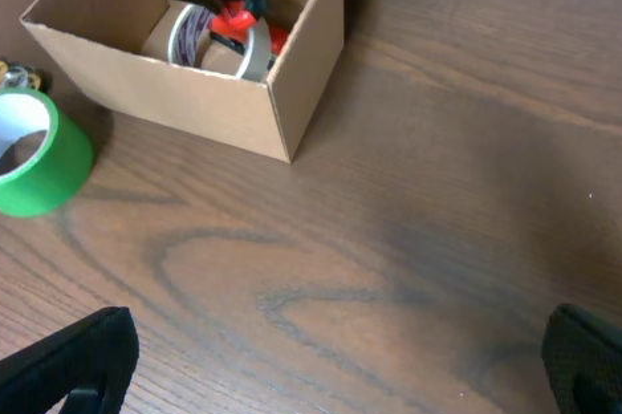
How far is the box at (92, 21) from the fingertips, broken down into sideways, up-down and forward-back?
left: 0.202 m, then up: 0.045 m, then forward: 0.298 m
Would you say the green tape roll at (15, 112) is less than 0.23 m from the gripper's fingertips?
no
